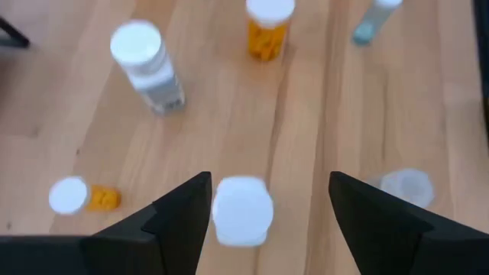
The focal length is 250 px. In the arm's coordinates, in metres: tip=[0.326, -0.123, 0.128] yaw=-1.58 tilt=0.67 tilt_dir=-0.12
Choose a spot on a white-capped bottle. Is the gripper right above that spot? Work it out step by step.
White-capped bottle: at (242, 211)
Spot straight below the gripper: (255, 195)
Error right in the image ≈ -0.008 m
Error up in the image ≈ -0.010 m
Image right, in the arm's axes = (cos(yaw), sin(yaw)) = (cos(-1.58), sin(-1.58)) = (-0.009, -1.000)
Image up, in the arm's axes = (-sin(yaw), cos(yaw)) = (1.000, -0.009)
Move = error right · image right + error up · image up = -0.008 · (-0.009, -1.000) + (-0.010) · (1.000, -0.009) = (-0.010, 0.008) m
Goal = tip + move = (0.326, -0.123) + (-0.010, 0.008) = (0.316, -0.115) m
Length of the move = √((-0.010)² + 0.008²) = 0.013 m
Lined up (within 0.02 m)? 0.013 < 0.02, so yes
